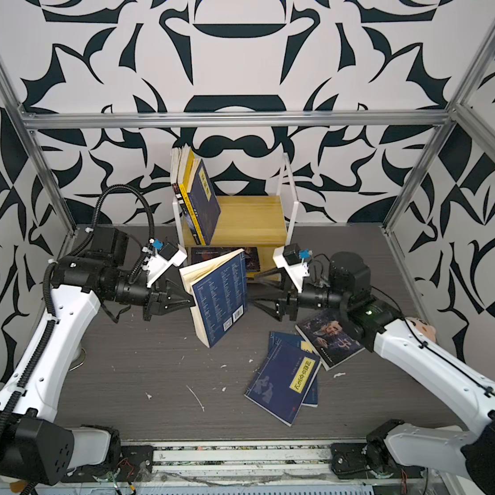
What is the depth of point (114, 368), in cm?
90.0
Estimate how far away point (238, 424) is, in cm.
81.1
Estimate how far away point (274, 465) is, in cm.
76.3
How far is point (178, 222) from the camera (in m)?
0.834
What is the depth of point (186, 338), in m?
0.955
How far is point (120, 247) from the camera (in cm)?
61.7
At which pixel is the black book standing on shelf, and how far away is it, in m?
(177, 191), 0.764 m
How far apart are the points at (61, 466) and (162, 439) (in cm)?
37.9
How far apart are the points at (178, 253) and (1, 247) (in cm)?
58.3
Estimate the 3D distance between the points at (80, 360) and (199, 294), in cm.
47.8
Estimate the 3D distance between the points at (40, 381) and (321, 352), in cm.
70.7
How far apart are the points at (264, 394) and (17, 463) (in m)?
0.565
